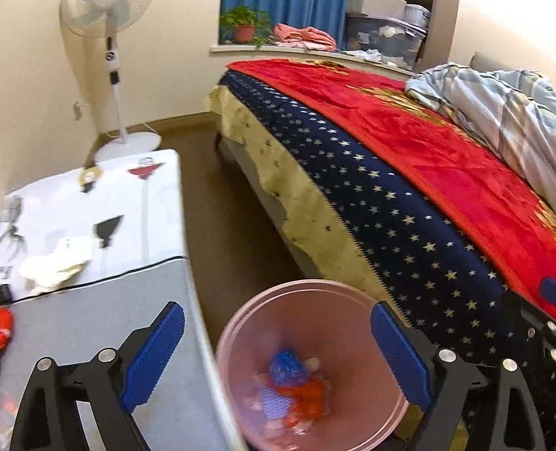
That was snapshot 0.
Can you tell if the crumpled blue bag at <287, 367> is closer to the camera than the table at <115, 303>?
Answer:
Nope.
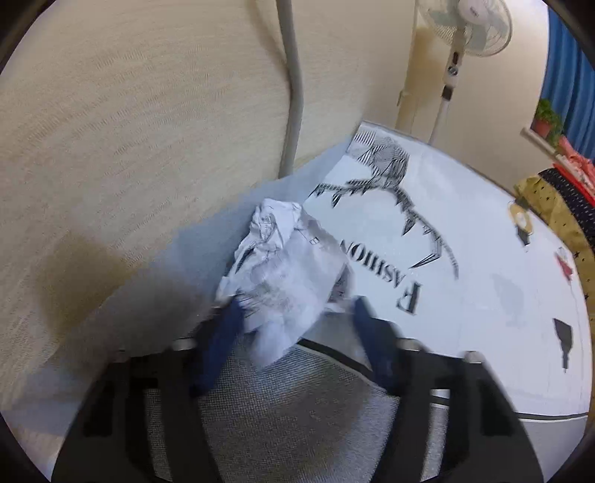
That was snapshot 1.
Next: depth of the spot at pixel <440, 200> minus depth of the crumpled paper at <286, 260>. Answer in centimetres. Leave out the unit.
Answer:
10.6
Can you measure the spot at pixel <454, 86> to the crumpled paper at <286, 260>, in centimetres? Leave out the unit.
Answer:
111.4
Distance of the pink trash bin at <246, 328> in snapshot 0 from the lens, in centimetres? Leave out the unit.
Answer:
31.5
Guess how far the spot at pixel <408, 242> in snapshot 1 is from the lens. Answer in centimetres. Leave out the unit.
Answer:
17.7
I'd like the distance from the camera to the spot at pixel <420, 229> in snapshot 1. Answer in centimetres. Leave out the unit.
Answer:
18.9
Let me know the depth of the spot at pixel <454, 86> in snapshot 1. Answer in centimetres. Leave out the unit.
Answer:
64.8
